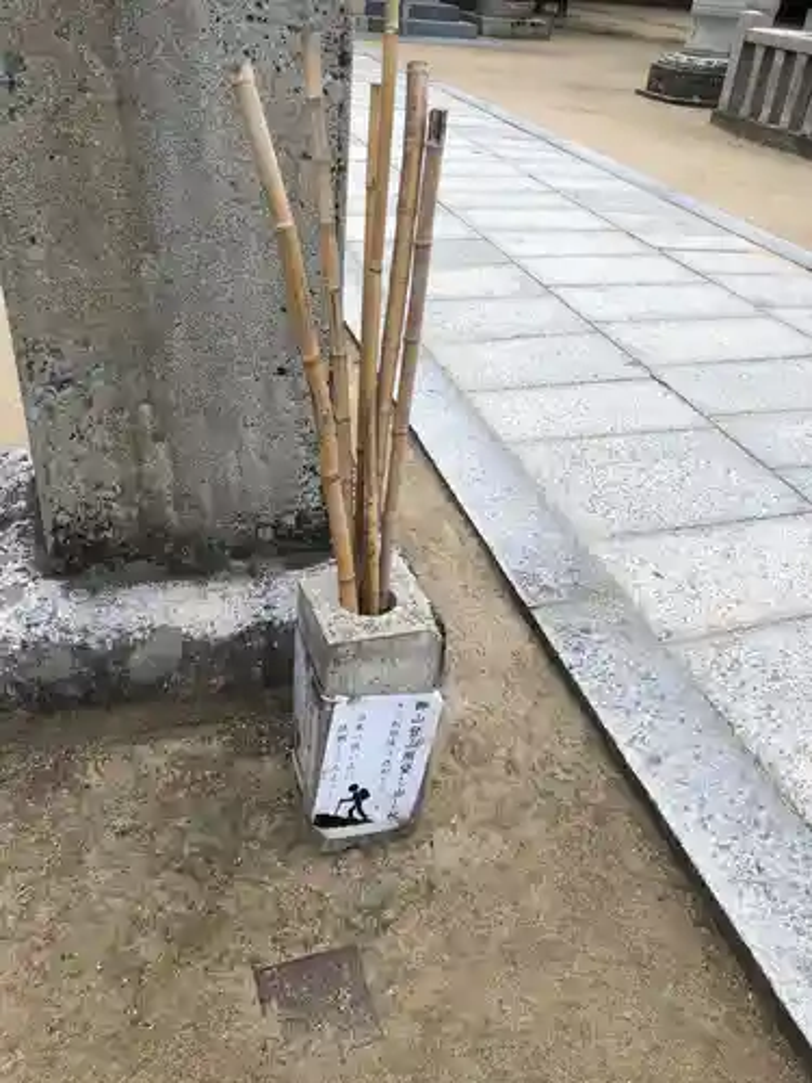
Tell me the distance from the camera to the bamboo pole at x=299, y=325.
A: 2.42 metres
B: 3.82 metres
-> A: 2.42 metres
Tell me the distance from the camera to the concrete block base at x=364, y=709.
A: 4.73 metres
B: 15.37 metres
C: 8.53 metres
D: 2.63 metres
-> D: 2.63 metres
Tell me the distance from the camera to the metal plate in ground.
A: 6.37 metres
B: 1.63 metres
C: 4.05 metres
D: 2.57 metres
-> D: 2.57 metres
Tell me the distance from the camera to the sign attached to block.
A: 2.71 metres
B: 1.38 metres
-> A: 2.71 metres
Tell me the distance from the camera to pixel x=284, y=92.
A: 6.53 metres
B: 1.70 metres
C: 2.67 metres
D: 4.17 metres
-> C: 2.67 metres
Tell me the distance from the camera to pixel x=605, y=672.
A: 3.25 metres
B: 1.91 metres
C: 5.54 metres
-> A: 3.25 metres
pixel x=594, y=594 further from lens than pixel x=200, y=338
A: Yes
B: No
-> A: Yes
